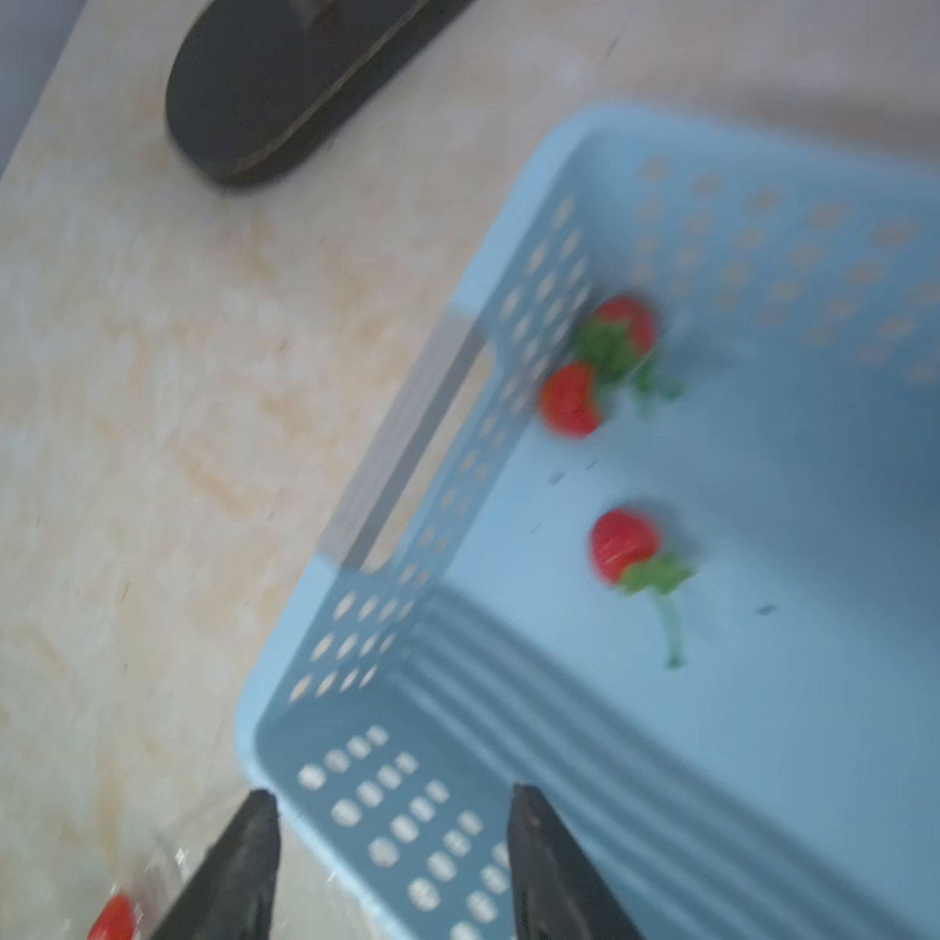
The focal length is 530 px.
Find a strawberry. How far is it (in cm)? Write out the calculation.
Location: (571, 409)
Endpoints: (564, 367), (574, 436)
Span in pixels = √((574 - 564)² + (436 - 367)²) = 70 px
True span ≈ 2.6 cm
Distance = focal length × true span / span in pixels = 530 × 2.6 / 70 = 19.7 cm
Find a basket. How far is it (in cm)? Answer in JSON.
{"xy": [889, 765], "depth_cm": 16.1}
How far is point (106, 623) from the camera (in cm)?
29.7
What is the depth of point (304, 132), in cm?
26.7
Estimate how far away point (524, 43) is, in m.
0.24
